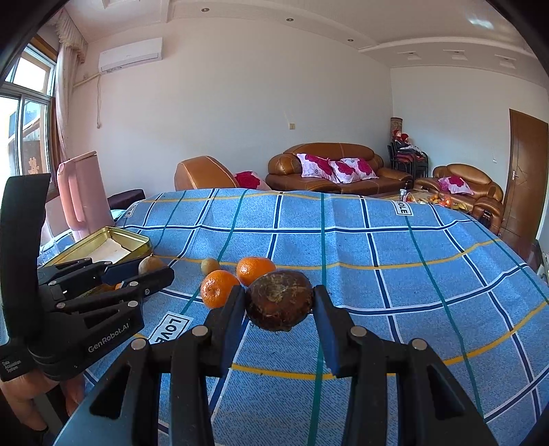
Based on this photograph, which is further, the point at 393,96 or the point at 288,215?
the point at 393,96

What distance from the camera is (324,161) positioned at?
2.389 metres

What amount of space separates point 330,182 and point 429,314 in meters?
2.187

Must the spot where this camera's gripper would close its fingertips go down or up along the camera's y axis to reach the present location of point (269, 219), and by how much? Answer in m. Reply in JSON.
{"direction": "up", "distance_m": 0.065}

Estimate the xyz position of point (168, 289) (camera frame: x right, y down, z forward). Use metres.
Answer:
(-0.145, 0.071, 0.249)

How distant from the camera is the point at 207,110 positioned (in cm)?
207.0

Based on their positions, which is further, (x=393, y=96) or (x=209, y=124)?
(x=393, y=96)

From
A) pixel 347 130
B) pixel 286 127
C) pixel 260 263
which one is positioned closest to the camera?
pixel 260 263

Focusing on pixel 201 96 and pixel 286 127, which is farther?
pixel 286 127

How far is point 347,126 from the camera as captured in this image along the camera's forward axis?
2.988 meters

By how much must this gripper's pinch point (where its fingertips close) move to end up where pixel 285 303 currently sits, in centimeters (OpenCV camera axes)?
(0.4, -0.2, -2.4)

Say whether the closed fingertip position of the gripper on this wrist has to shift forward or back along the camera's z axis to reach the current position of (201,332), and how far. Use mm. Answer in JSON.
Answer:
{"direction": "back", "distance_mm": 56}

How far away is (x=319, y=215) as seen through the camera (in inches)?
13.70

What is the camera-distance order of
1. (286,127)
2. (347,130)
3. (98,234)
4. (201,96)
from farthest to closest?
(347,130) > (286,127) > (201,96) > (98,234)

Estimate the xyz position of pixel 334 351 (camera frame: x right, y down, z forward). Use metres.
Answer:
(0.021, 0.043, 0.068)

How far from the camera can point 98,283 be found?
0.129 metres

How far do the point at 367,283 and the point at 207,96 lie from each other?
2.619 meters

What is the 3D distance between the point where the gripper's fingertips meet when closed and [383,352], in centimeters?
7.9

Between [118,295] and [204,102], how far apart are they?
2.602m

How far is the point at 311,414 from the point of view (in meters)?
0.112

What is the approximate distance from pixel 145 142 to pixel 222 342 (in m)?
2.584

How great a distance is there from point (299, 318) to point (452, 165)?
3.856 m

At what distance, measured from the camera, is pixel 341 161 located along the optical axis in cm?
262.8

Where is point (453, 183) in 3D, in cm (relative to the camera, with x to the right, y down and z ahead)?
(252.0, -75.3, 214.5)

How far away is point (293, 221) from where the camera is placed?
34.9 cm

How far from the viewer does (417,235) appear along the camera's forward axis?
0.292 m

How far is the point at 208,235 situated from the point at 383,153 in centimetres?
418.6
